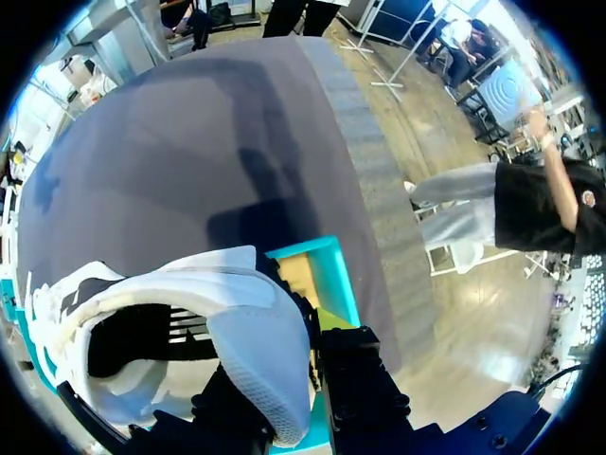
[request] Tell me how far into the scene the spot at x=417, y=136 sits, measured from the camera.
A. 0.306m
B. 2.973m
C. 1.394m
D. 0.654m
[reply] C
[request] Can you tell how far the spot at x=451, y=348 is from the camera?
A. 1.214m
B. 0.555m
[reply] A
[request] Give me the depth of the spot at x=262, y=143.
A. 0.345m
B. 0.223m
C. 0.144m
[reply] A
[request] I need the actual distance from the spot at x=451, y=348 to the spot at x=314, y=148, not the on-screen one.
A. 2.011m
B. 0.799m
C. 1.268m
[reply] A
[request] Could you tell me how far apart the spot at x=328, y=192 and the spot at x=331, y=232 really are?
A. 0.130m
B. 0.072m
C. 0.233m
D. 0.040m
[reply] B
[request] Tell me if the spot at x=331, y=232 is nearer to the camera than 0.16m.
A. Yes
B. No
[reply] B
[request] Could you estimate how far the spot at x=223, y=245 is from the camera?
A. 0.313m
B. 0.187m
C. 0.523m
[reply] A
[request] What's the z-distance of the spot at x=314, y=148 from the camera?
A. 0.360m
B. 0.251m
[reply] A
